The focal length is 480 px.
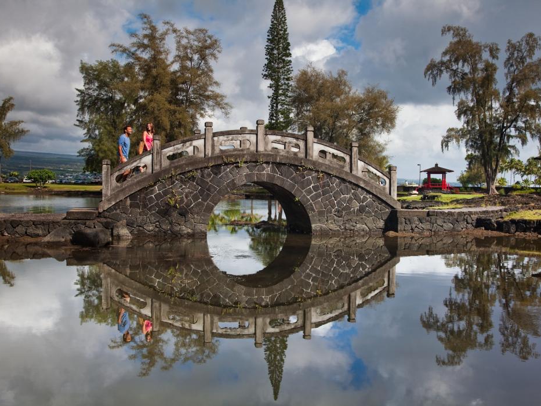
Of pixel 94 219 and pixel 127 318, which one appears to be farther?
pixel 94 219

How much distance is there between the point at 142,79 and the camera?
116 feet

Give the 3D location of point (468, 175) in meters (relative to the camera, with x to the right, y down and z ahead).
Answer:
(28.38, -3.94, 68.26)

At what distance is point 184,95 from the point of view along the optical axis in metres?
35.5

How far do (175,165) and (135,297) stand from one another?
630cm

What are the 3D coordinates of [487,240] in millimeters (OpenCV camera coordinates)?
(6317, 1087, 13856)

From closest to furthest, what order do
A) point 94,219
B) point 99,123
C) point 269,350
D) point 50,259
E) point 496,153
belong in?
point 269,350 < point 50,259 < point 94,219 < point 496,153 < point 99,123

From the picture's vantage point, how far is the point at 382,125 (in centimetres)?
4086

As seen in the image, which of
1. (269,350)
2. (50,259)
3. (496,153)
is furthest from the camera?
(496,153)

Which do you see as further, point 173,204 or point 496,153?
point 496,153

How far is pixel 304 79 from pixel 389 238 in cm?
3019

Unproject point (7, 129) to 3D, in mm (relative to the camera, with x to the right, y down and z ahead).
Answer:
(-25125, -7015, 45702)

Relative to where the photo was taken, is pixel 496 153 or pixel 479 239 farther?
pixel 496 153

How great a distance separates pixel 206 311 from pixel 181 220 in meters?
6.93

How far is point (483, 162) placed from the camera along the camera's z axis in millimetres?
33005

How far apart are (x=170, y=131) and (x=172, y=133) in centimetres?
17

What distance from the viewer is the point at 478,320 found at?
243 inches

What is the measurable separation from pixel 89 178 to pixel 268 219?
149 feet

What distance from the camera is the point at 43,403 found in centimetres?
399

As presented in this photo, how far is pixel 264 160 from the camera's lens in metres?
13.3

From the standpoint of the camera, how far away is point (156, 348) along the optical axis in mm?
5166

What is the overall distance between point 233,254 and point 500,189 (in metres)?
28.9

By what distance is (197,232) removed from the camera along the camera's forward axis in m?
13.2
